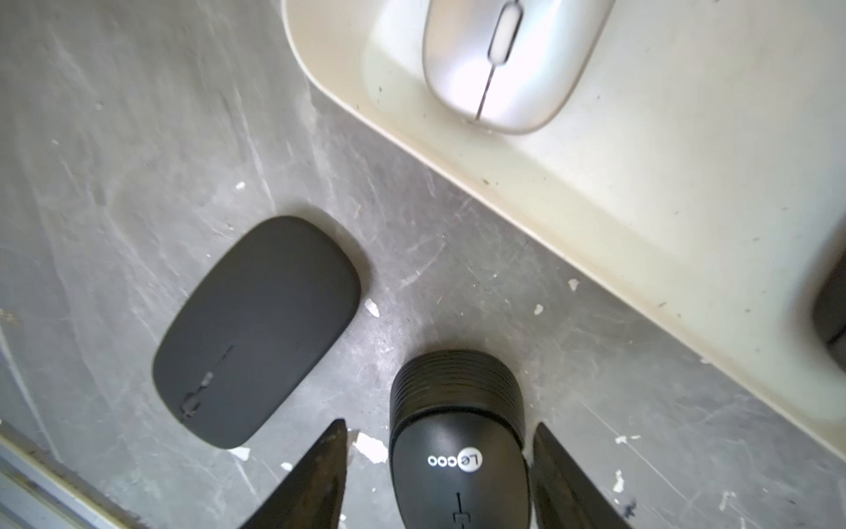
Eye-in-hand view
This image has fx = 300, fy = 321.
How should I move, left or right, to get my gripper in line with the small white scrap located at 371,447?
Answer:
Left.
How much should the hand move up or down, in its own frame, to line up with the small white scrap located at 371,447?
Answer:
Down: 58 mm.
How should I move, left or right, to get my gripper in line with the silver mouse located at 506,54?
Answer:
Right.
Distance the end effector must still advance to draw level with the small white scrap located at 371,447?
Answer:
About 35 mm.
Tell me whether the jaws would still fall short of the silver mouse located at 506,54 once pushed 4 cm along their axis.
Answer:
Yes.
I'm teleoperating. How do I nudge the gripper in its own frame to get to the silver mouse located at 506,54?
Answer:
Right: 22 mm; up: 103 mm; forward: 58 mm.
